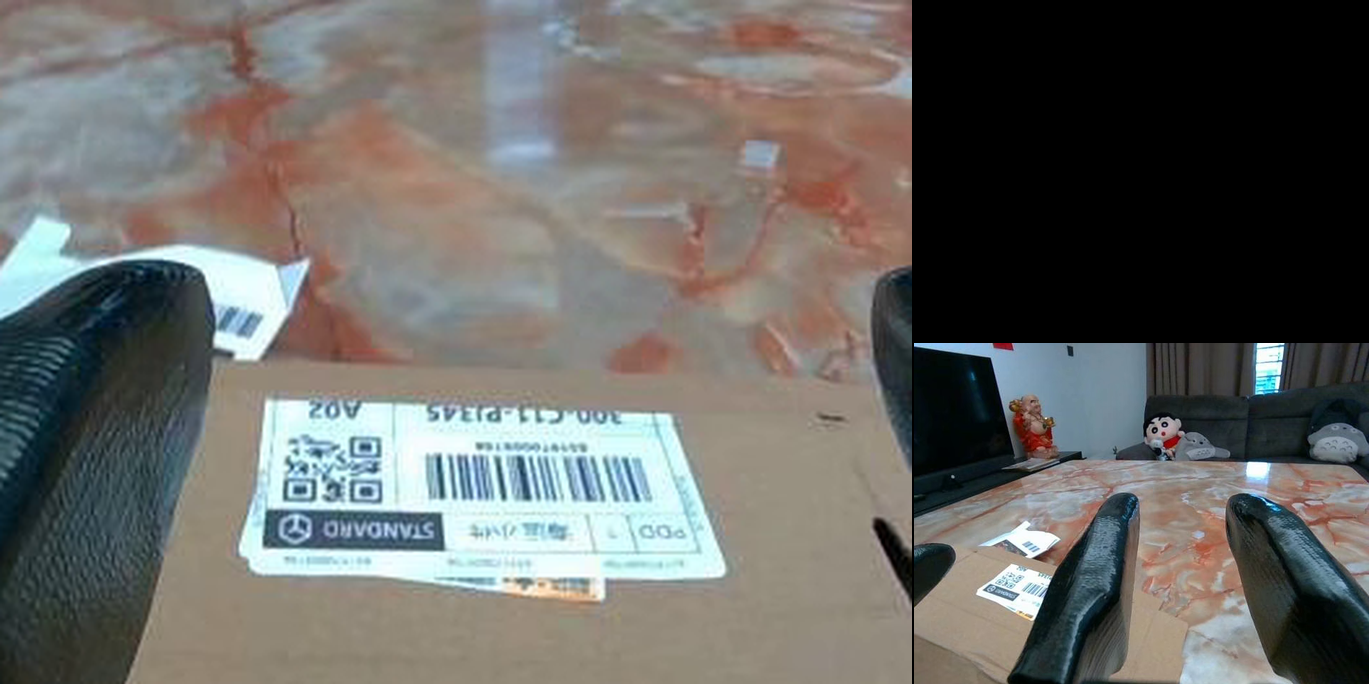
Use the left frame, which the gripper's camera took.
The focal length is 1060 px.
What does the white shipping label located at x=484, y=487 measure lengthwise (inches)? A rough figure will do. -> 4 in.
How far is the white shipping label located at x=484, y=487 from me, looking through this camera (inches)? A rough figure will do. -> 9 in.
